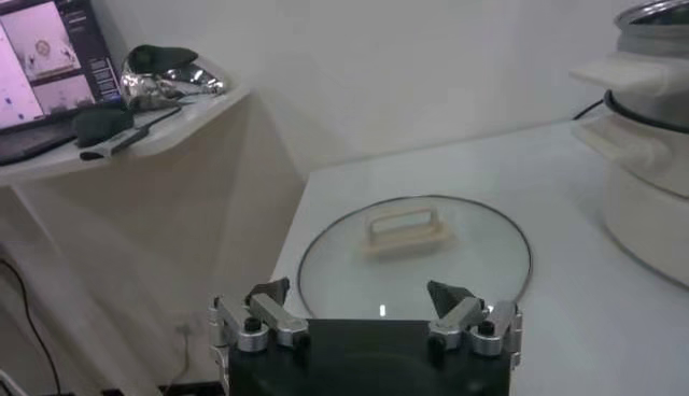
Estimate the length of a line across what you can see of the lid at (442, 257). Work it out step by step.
True size ≈ 28.4 cm
Edges: (303, 257), (531, 257)
Apparent size = 531 - 303 = 228 px
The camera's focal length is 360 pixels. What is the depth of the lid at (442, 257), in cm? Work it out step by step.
Depth = focal length · true size / apparent size = 360 · 28.4 / 228 = 44.8 cm
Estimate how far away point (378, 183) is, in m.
0.643
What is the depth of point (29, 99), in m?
0.714
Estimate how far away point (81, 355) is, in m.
1.143
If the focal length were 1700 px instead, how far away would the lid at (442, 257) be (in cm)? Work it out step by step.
Depth = focal length · true size / apparent size = 1700 · 28.4 / 228 = 211.8 cm
